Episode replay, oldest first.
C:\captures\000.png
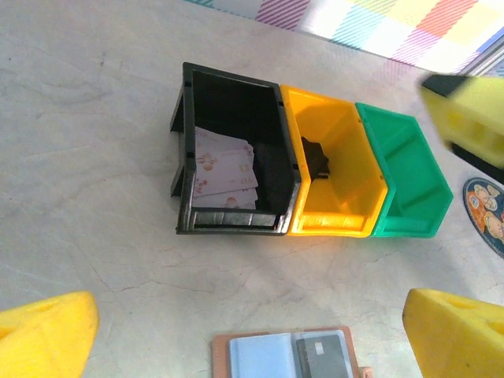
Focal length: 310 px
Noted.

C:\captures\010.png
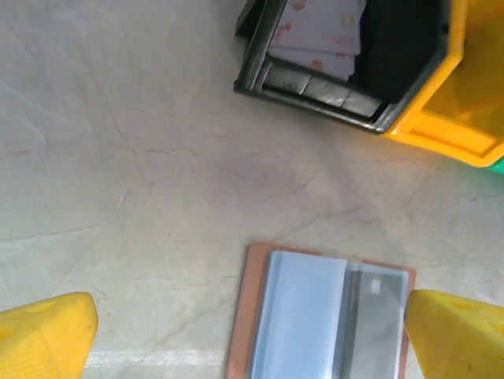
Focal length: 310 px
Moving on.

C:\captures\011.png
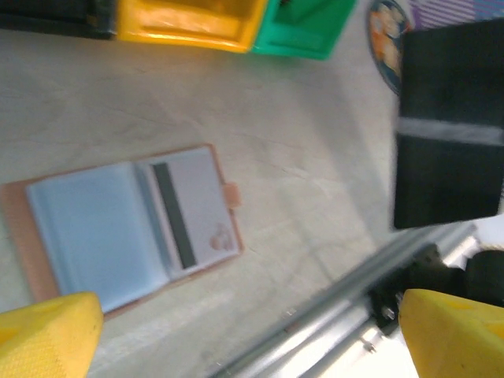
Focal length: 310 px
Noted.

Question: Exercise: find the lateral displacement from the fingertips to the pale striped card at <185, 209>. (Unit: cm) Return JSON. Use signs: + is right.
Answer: {"right_cm": -5.0}

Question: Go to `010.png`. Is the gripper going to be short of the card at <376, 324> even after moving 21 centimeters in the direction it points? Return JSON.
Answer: {"value": false}

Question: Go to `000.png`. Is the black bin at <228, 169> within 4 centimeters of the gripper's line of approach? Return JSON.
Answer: {"value": false}

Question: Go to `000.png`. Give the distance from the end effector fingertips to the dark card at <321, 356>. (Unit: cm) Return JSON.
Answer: {"value_cm": 26.6}

